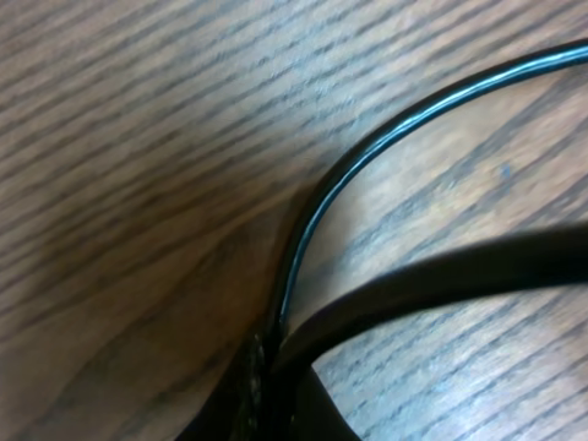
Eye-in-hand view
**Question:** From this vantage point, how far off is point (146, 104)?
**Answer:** 9 cm

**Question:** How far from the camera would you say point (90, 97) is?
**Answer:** 9 cm

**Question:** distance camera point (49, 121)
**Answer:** 9 cm

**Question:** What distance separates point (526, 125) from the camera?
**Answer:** 10 cm

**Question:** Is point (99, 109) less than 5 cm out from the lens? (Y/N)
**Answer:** N

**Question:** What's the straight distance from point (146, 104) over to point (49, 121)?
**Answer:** 2 cm

